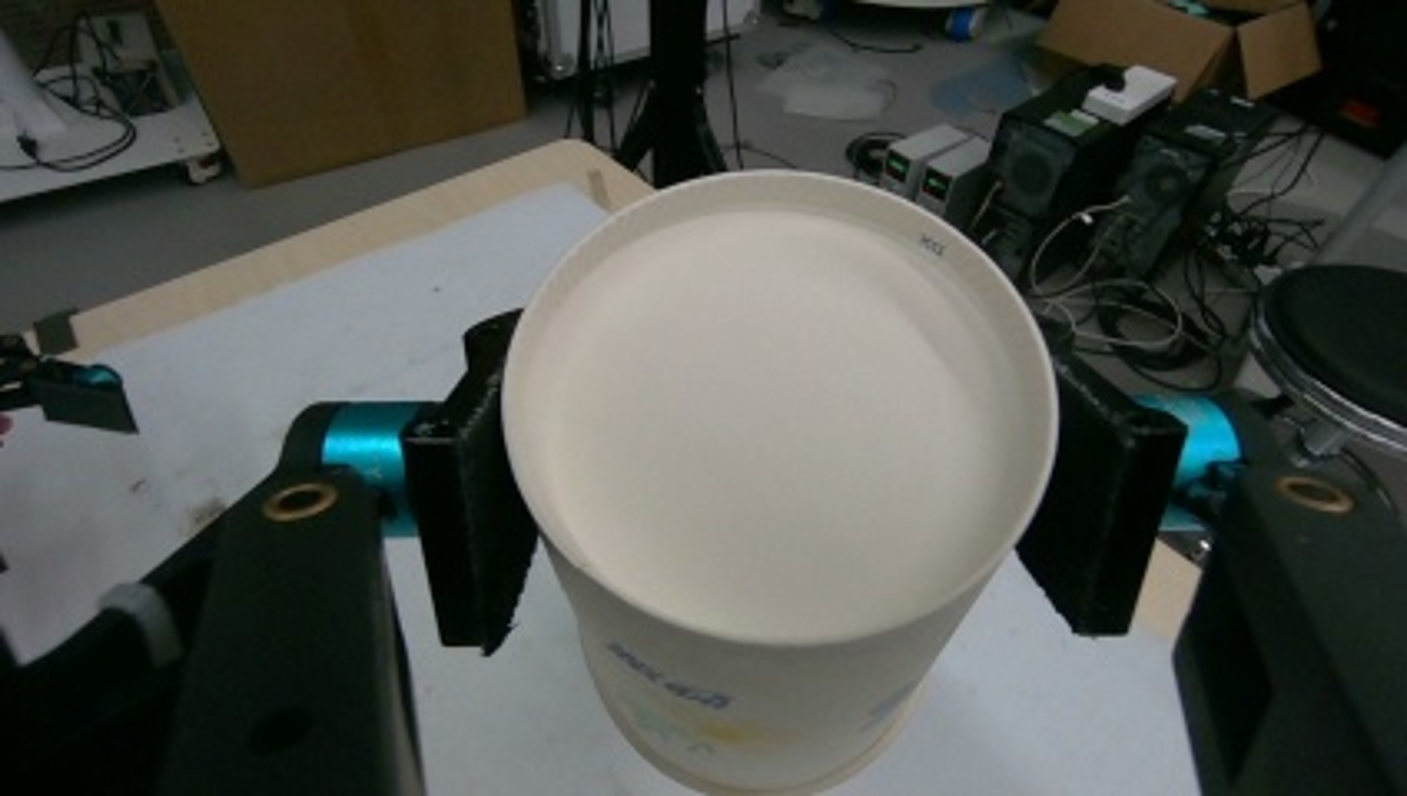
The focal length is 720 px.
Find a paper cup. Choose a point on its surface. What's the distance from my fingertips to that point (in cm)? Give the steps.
Where the fingertips would meet: at (760, 439), depth: about 11.2 cm
Paper cup: at (778, 389), depth: about 8.6 cm
Forward = object depth - fingertip depth = 8.6 - 11.2 = -2.6 cm
Right of the fingertips: about 0.0 cm
Down from the fingertips: about -0.7 cm
Total distance = sqrt(forward^2 + right^2 + down^2) = sqrt((-2.6)^2 + 0.0^2 + (-0.7)^2) = 2.7 cm
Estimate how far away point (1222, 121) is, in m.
1.40
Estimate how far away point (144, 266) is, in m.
1.51
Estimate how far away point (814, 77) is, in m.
2.25
